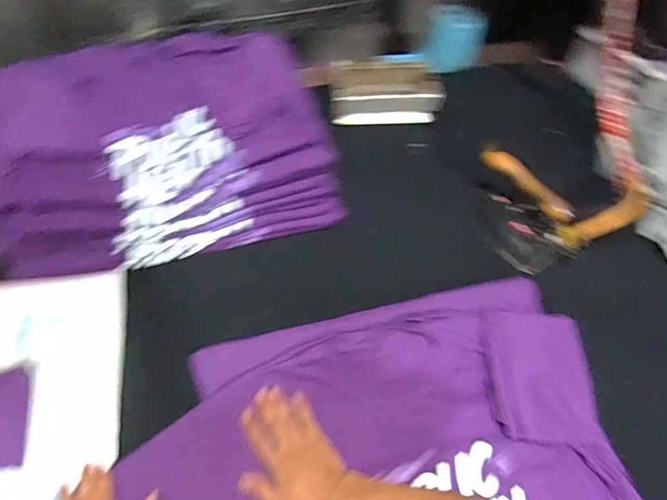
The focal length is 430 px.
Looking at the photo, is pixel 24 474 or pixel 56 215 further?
pixel 56 215

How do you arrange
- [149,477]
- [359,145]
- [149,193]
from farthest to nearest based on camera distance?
[359,145]
[149,193]
[149,477]

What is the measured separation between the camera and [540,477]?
59.0 centimetres

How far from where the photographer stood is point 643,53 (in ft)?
3.039

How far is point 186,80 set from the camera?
0.779 meters

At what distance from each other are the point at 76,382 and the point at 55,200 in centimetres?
27.8

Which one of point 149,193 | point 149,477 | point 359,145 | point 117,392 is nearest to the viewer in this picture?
point 149,477

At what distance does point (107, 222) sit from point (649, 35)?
1.110m

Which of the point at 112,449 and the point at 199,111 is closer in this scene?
the point at 112,449

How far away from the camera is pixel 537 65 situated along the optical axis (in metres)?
1.117

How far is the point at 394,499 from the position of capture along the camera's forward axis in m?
0.462

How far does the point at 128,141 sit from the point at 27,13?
80.4 cm

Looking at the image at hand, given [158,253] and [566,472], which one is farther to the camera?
[158,253]

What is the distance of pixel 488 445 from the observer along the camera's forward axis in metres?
0.610

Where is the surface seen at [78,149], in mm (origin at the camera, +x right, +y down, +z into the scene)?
(-405, -159, 691)

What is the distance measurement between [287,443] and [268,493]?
6.3 cm

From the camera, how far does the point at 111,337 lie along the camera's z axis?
2.223 ft

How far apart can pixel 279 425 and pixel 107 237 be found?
421mm

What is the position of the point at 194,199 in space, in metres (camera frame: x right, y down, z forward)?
(-0.230, -0.084, 0.719)

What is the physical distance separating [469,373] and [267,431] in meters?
0.305

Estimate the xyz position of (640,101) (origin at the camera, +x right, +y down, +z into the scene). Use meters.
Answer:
(0.654, -0.316, 0.925)

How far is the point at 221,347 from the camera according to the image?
664 mm

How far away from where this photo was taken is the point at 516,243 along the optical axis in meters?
0.792
